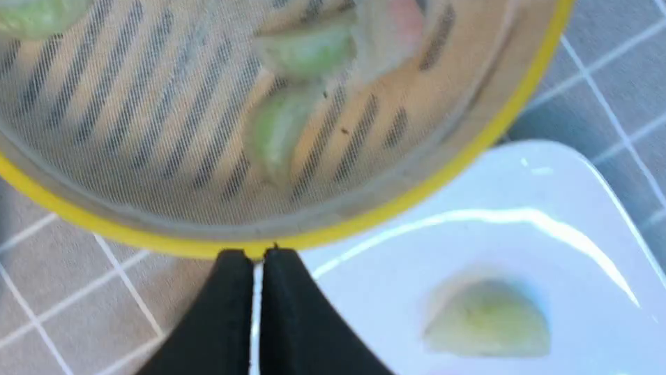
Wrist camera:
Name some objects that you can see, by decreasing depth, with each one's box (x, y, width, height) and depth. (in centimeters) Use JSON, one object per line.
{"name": "green fruit wedge", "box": [424, 281, 126, 77], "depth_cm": 28.0}
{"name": "green fruit wedge", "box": [245, 84, 77, 102], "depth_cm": 27.0}
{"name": "green fruit wedge", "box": [254, 10, 102, 70], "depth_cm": 25.7}

